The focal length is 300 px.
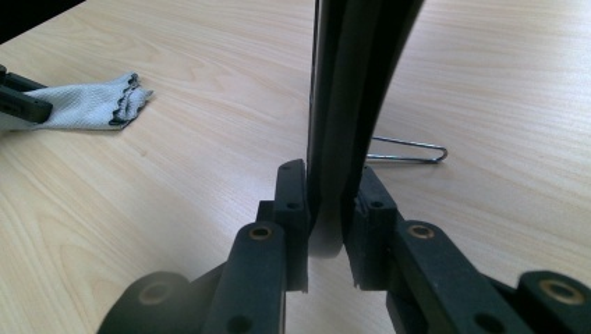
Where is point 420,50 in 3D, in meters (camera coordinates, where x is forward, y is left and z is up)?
(0.259, -0.108, 0.100)

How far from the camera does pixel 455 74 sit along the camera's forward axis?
234mm

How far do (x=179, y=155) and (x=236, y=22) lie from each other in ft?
0.659

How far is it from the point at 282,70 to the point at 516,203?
20.5 centimetres

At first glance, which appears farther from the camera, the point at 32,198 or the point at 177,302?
the point at 32,198

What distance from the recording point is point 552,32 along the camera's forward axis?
0.804 ft

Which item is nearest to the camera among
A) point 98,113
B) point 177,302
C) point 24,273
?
point 177,302

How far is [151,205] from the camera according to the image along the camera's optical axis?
205mm

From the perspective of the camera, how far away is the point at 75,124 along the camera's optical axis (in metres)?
0.271

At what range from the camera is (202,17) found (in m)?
0.376

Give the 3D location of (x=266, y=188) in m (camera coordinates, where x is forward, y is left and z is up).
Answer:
(0.197, 0.018, -0.014)

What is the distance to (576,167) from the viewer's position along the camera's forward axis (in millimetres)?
169

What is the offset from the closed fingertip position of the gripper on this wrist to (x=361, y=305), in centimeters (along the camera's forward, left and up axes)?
(3.2, -2.3, -6.0)

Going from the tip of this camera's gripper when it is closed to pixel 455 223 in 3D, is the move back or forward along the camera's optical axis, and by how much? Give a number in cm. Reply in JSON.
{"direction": "forward", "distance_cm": 4.9}

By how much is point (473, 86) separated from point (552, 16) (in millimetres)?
120

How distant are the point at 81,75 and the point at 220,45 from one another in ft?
0.533

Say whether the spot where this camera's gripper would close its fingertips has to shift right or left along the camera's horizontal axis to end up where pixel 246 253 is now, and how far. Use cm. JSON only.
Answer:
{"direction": "left", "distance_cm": 1.9}

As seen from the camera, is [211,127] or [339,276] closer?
[339,276]

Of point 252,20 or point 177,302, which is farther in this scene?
point 252,20

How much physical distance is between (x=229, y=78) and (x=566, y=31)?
284mm

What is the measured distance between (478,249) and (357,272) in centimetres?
10.5

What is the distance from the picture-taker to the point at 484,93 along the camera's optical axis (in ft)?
0.710

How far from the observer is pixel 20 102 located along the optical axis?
26.4 cm

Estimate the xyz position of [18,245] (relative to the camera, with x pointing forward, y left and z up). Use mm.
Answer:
(203, 186, -53)

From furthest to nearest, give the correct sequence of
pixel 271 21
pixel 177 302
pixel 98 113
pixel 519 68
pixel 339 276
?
pixel 271 21, pixel 98 113, pixel 519 68, pixel 339 276, pixel 177 302

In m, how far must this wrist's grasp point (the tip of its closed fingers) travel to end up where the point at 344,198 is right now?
0.035

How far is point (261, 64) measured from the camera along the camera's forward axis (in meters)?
0.288
